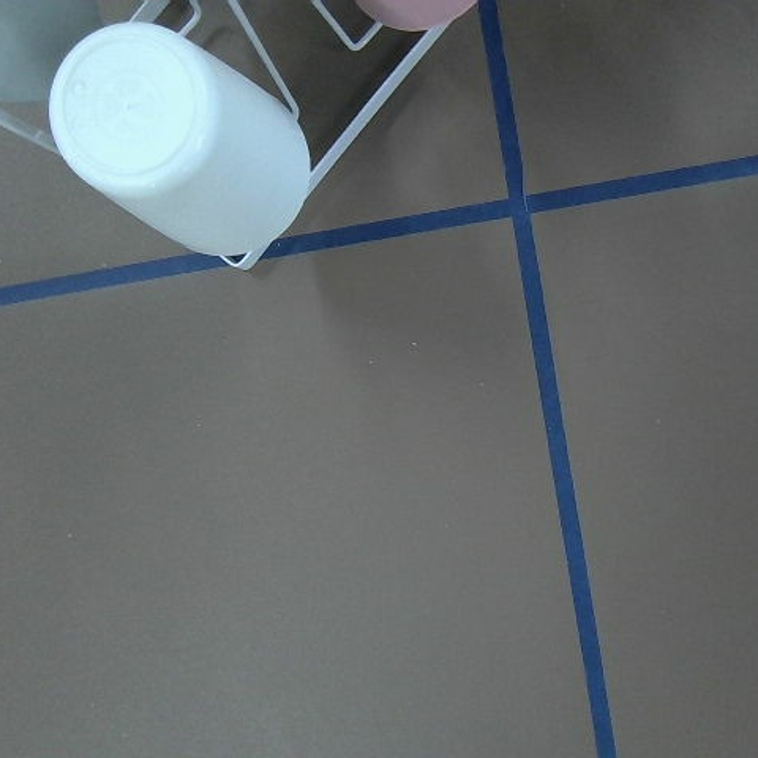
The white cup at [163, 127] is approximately 6.0 cm in width.
